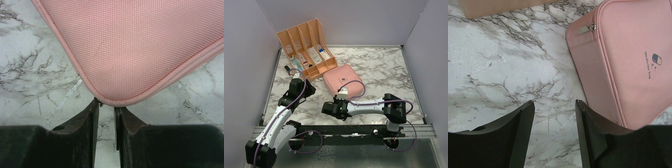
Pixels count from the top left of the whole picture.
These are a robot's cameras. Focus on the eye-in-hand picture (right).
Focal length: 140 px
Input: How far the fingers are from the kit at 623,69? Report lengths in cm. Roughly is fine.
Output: Approximately 14 centimetres
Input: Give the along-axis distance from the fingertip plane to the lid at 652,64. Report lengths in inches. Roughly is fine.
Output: Approximately 5 inches
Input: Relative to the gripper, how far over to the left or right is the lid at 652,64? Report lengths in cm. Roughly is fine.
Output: Right by 18 centimetres
